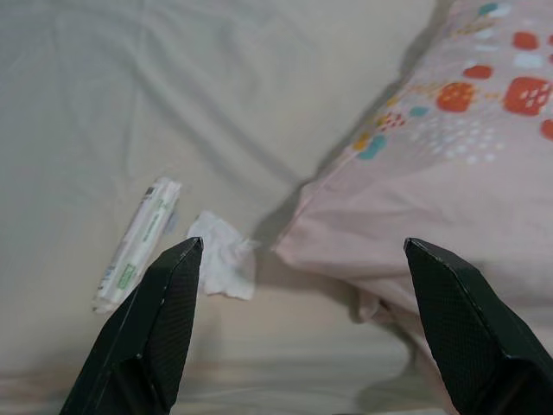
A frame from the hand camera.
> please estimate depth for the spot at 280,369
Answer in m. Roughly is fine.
0.32 meters
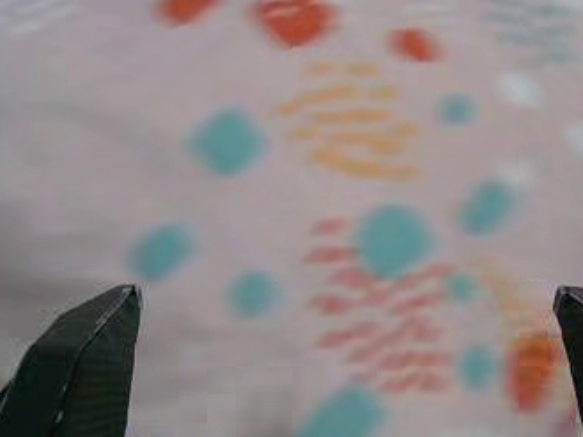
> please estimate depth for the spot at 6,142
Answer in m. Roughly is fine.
0.28 meters
